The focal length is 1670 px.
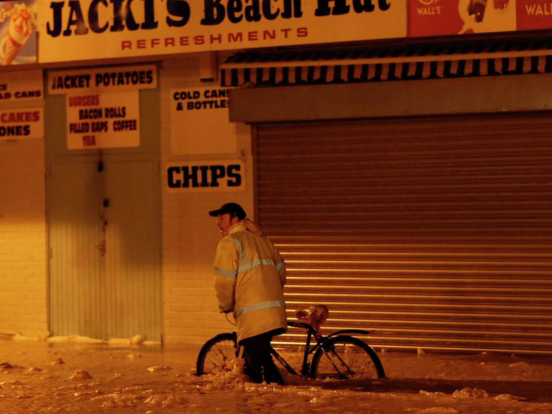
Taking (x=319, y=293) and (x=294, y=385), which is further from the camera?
(x=319, y=293)

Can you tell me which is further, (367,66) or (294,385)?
(367,66)

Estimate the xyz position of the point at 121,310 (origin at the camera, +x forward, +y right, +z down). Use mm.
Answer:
(21696, -2000, 1340)

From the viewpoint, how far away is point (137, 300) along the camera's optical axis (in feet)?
70.7

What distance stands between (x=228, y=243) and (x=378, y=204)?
18.1ft

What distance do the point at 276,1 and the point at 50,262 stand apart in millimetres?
5324

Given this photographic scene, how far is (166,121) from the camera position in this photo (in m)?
21.2

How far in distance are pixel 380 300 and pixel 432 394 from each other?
18.3 feet

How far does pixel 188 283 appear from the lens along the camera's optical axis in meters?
21.1

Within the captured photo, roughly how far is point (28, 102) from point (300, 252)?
4.77 m

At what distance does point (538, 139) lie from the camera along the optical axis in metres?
18.5

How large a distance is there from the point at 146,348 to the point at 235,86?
3.51m

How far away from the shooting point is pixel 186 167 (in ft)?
69.1

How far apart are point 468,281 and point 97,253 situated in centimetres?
540

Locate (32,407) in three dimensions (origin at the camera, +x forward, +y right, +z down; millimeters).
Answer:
(14039, -2045, 1679)

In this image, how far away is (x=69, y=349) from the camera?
21018 mm

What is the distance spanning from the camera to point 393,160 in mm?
19416

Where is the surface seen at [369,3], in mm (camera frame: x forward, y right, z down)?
(18703, 1046, -2284)

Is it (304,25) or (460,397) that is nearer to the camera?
(460,397)

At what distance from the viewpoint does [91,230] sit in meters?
22.0

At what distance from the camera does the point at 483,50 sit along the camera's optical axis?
18.4m
